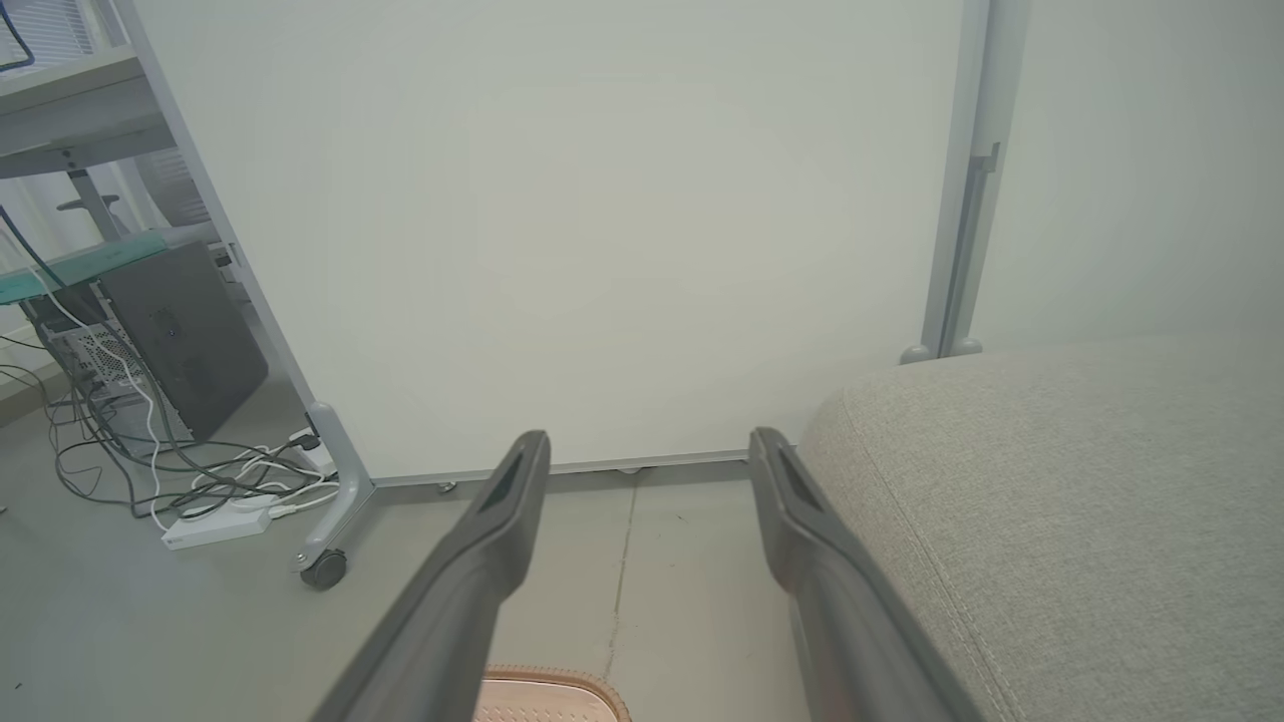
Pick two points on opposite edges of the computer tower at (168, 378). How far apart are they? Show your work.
Actual size ~ 45.3 cm
Opposite edges: (110, 270), (201, 439)
Apparent size = sqrt((201 - 110)**2 + (439 - 270)**2) = 192 px
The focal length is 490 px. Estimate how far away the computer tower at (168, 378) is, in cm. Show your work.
Depth = focal length * actual size / apparent size = 490 * 45.3 / 192 = 115.6 cm
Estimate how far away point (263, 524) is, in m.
0.93
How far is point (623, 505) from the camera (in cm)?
86.1
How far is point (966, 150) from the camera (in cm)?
59.4
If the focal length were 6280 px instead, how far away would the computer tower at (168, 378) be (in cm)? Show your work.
Depth = focal length * actual size / apparent size = 6280 * 45.3 / 192 = 1481.7 cm
